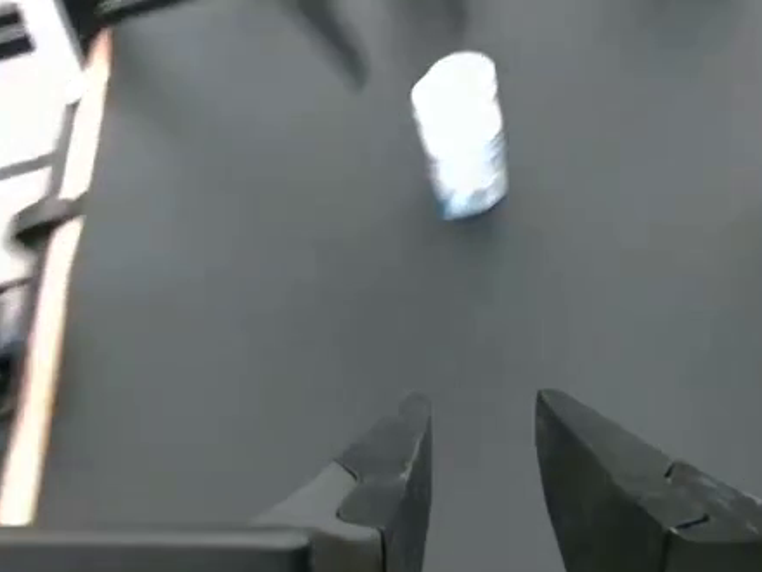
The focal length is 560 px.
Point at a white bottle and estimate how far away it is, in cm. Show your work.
Position in the image: (454, 103)
Opposite edges: (448, 55), (471, 215)
Size in pixels = √((471 - 448)² + (215 - 55)²) = 162 px
Physical size ≈ 9.8 cm
Distance from the camera = focal length · physical size / size in pixels = 560 · 9.8 / 162 = 33.9 cm
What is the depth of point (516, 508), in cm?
27.6
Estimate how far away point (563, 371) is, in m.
0.31
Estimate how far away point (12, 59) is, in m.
0.60
